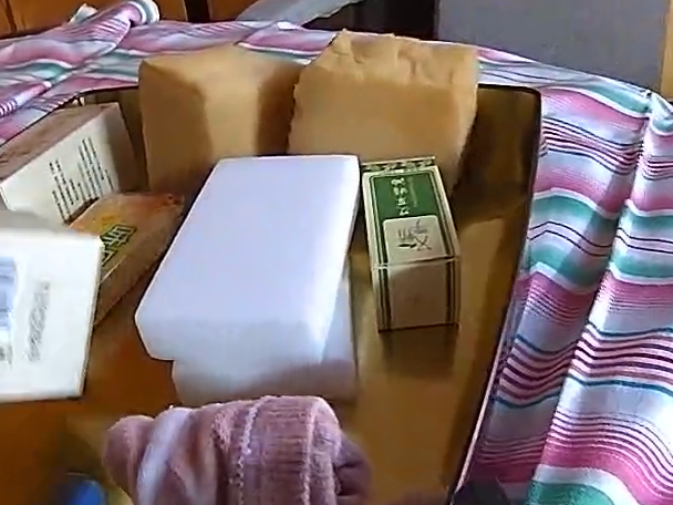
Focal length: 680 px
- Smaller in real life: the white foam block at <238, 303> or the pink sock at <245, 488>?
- The pink sock
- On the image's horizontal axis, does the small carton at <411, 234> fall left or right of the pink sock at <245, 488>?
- Right
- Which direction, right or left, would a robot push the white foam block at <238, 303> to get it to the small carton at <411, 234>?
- Right
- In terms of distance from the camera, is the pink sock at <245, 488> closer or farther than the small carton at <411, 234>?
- Closer
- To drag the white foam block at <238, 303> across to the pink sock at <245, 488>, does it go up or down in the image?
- Down
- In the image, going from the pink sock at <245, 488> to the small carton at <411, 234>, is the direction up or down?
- Up
